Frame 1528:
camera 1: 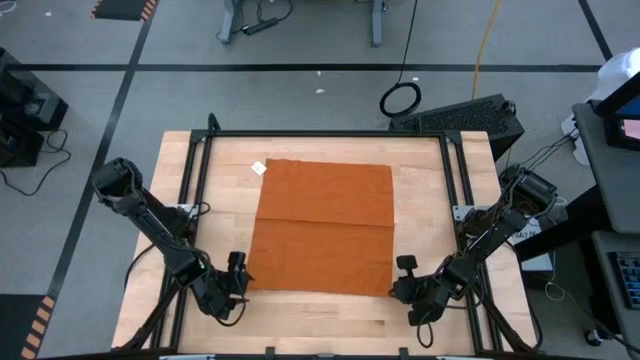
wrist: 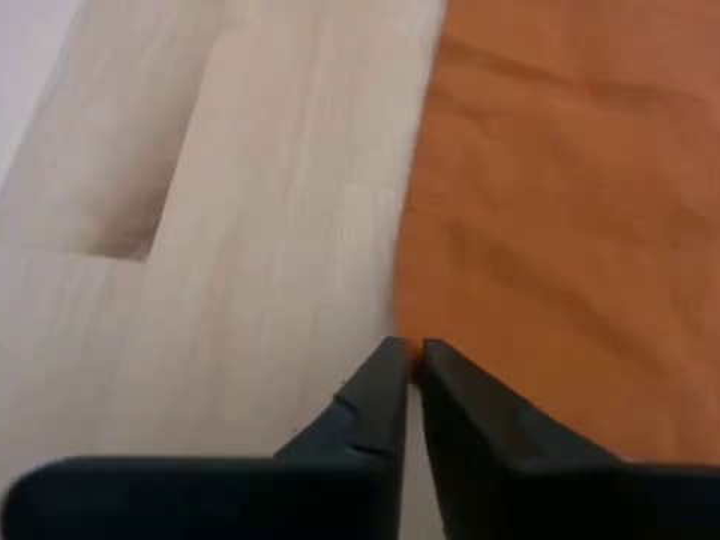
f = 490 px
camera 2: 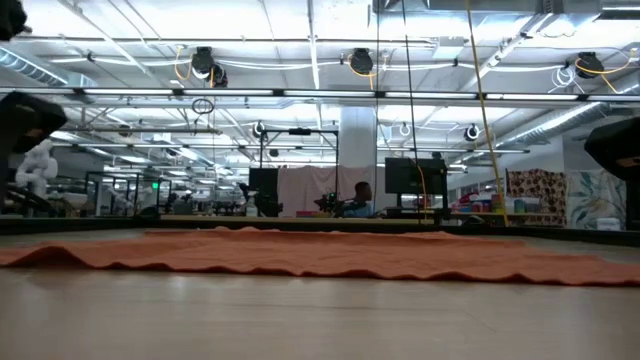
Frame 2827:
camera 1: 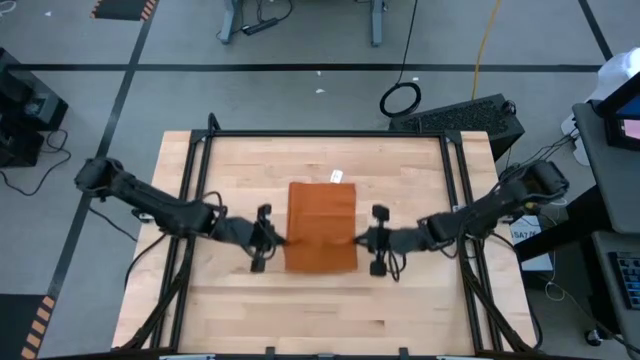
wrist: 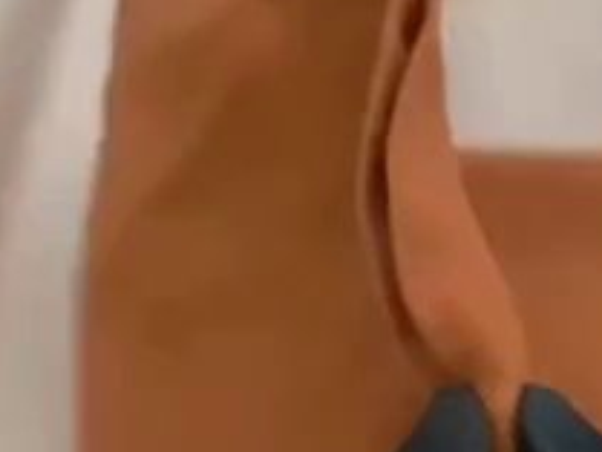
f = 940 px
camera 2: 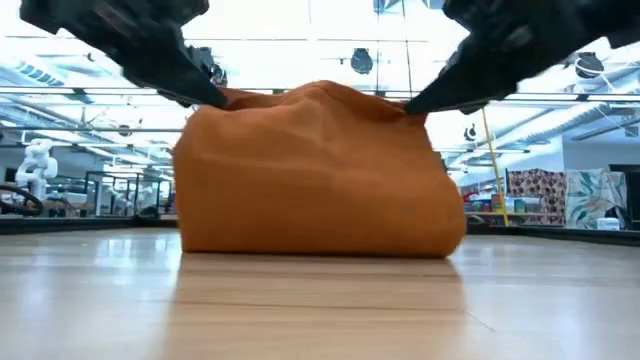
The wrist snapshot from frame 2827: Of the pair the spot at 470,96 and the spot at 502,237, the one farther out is the spot at 470,96.
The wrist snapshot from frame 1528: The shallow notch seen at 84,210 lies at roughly 14 centimeters from the camera.
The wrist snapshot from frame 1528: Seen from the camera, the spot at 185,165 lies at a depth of 14 centimeters.
